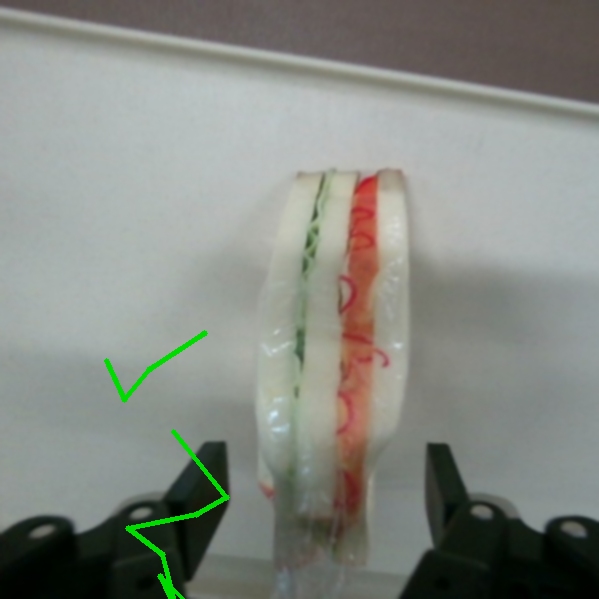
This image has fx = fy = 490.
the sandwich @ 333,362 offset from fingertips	Right 0.2 cm, up 3.7 cm and back 1.0 cm.
